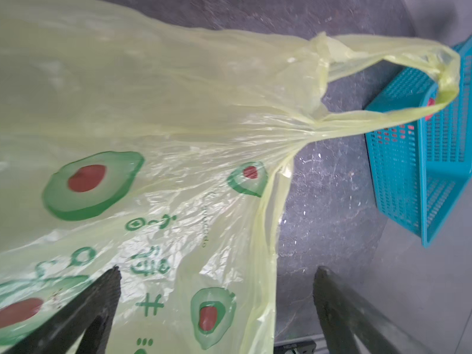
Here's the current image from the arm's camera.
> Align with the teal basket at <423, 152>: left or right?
Right
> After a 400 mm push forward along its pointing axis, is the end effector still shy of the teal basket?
Nope
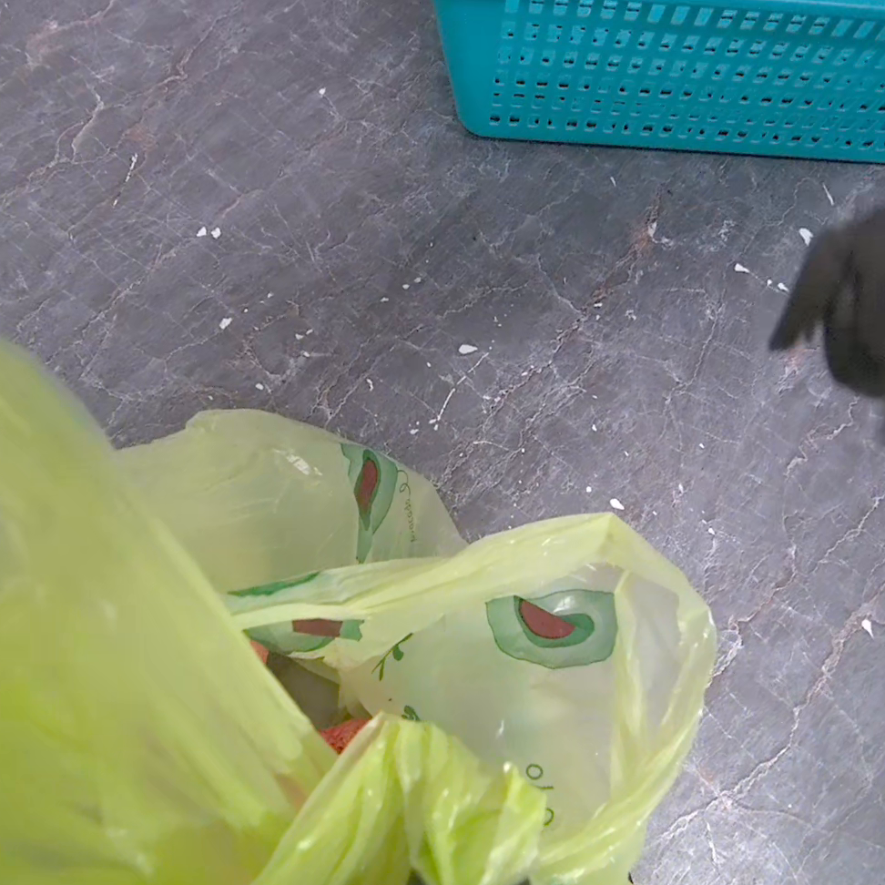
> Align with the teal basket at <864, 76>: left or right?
Right
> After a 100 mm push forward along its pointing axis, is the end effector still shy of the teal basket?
Yep
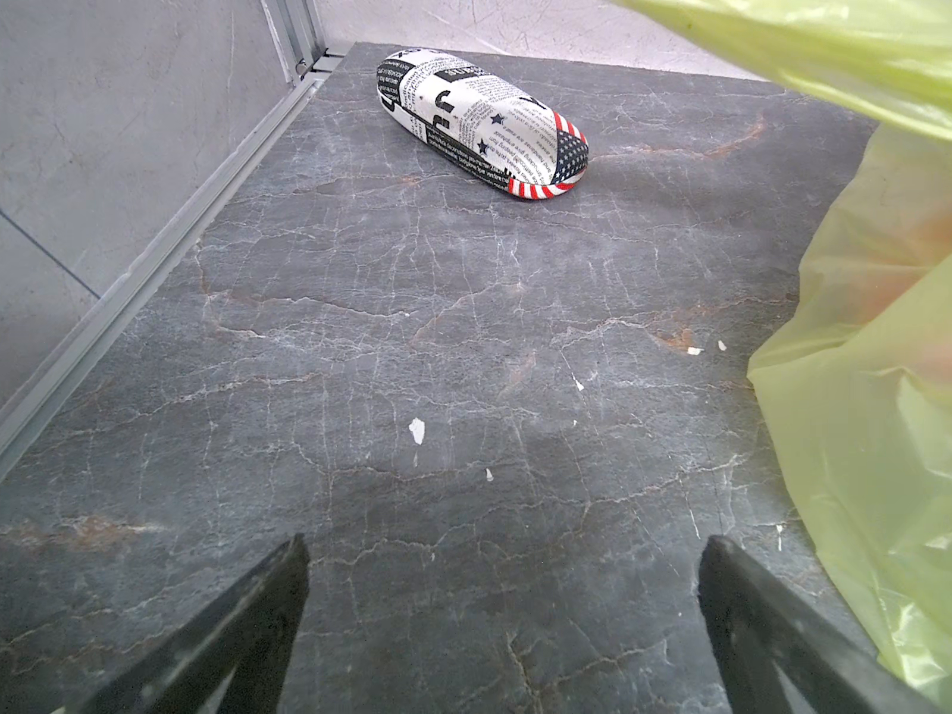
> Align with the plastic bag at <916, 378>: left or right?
Right
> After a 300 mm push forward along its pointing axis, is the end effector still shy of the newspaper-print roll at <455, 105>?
Nope
